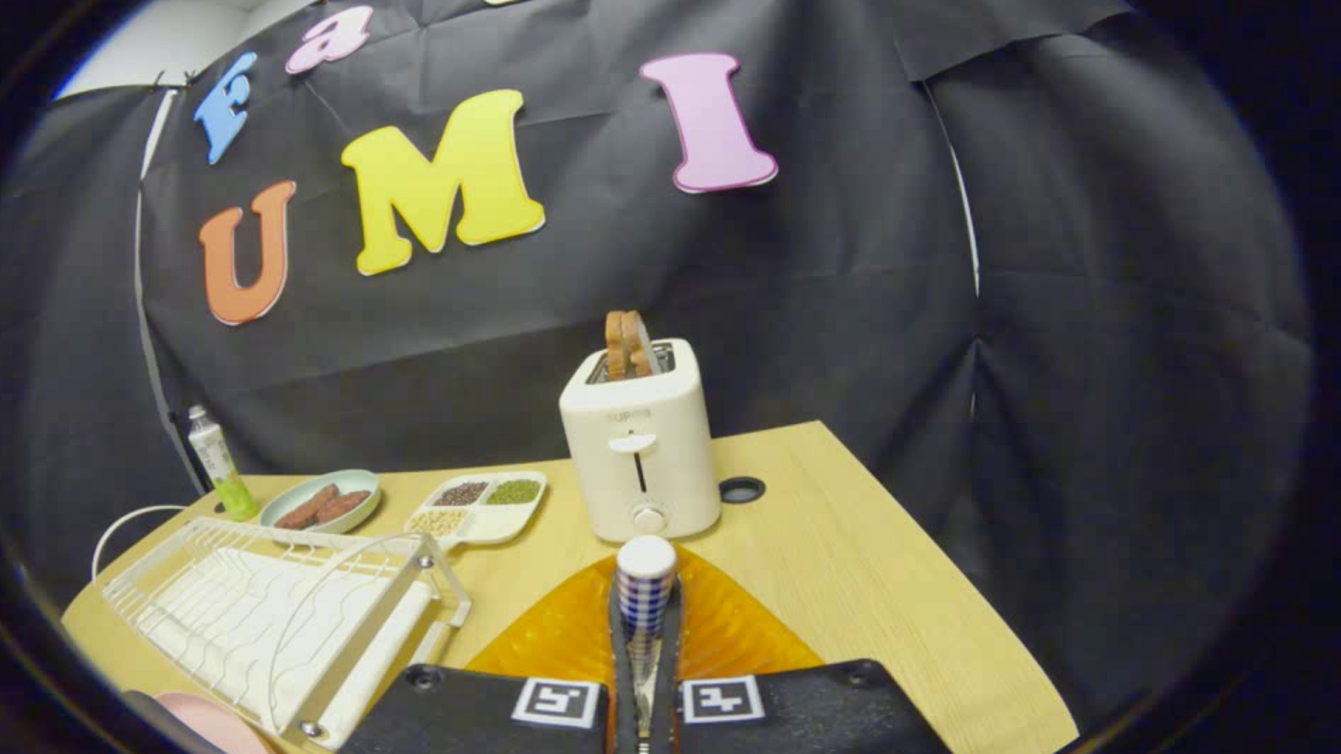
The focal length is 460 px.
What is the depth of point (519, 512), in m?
0.485
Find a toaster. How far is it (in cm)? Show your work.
Location: (636, 420)
Endpoints: (571, 455), (708, 432)
Size in pixels = √((708 - 571)² + (455 - 432)²) = 139 px
True size ≈ 11.6 cm
Depth = focal length · true size / size in pixels = 460 · 11.6 / 139 = 38.4 cm
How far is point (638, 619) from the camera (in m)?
0.095
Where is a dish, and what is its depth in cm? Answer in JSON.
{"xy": [354, 481], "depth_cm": 59.6}
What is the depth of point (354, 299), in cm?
64.7
